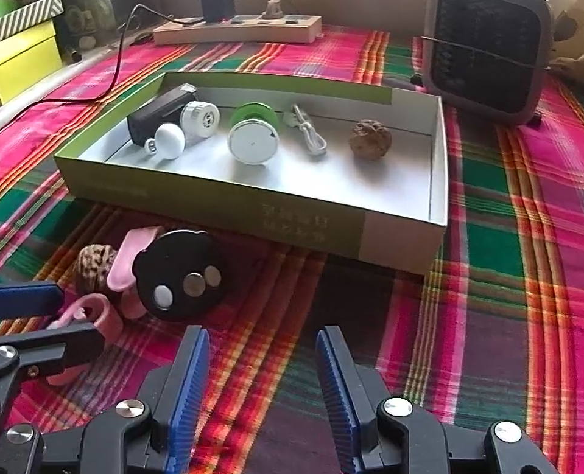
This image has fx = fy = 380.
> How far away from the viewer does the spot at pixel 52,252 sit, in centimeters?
approximately 20.2 cm
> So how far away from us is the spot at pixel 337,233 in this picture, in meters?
approximately 0.180 m
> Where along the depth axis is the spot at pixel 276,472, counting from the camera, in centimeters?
approximately 12.1 cm
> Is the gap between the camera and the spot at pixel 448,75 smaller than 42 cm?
yep
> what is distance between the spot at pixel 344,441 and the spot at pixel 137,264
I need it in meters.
approximately 0.117 m
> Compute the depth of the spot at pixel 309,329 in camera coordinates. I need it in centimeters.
approximately 16.6 cm
